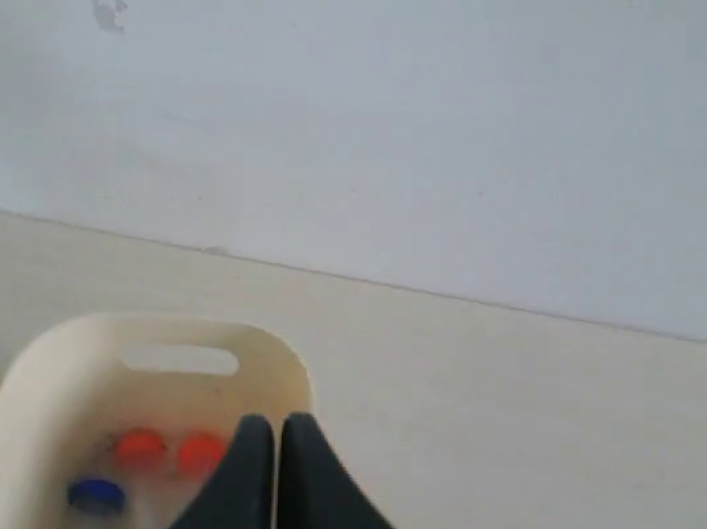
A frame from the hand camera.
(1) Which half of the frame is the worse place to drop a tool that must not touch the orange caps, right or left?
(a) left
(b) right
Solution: (a) left
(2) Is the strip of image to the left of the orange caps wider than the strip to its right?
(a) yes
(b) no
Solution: (b) no
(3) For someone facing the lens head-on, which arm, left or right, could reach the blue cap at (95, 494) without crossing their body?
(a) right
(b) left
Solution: (a) right
